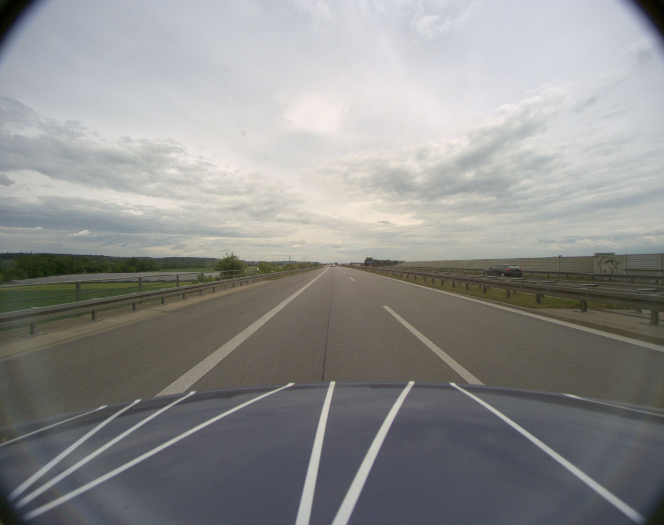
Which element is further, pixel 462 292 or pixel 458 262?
pixel 458 262

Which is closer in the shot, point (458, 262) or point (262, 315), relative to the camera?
point (262, 315)

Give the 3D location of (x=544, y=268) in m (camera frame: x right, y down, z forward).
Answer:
(23.48, 0.40, 25.90)

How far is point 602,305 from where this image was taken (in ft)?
17.1

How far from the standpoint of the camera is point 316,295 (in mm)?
12300

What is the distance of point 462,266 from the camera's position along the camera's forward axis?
140 feet

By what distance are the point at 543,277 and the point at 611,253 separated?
5.10m

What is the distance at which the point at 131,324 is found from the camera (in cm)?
689

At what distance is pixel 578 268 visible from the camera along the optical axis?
74.2 feet

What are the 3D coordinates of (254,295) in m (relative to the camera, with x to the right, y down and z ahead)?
(-4.35, 1.71, 12.91)

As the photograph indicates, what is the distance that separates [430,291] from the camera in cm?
1263

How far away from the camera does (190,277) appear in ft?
41.1

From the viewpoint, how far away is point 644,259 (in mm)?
17131

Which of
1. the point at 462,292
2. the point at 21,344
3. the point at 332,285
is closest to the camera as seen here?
the point at 21,344

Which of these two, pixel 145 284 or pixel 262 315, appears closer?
pixel 262 315

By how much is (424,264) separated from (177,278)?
58293mm

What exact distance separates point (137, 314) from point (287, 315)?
5.34m

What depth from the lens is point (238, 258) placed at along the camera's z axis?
2502 cm

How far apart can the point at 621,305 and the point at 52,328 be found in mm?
14047

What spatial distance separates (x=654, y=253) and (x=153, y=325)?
97.8ft

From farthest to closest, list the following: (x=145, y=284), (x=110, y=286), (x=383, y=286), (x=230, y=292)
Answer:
1. (x=383, y=286)
2. (x=230, y=292)
3. (x=145, y=284)
4. (x=110, y=286)

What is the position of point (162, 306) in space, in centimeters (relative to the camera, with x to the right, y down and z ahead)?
(-680, 164, 930)

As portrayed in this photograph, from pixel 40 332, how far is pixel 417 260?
221ft
